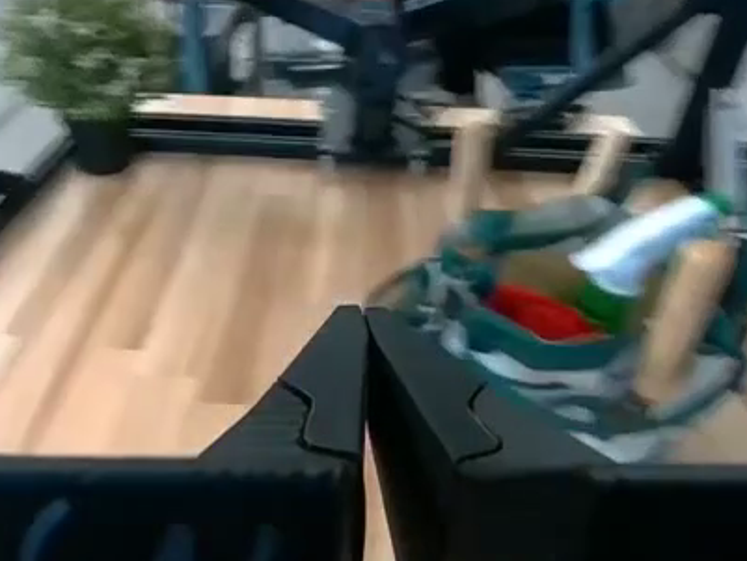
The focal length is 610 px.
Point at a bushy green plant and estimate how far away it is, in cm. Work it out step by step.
Location: (84, 34)
Endpoints: (3, 45), (173, 53)
Size in pixels = sqrt((173 - 3)**2 + (53 - 45)**2) = 170 px
True size ~ 16.1 cm
Depth = focal length * true size / size in pixels = 610 * 16.1 / 170 = 57.8 cm
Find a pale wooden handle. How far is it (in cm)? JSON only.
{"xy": [701, 273], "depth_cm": 26.0}
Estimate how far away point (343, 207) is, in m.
0.643
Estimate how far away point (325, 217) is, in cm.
62.8
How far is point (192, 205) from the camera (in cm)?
64.0
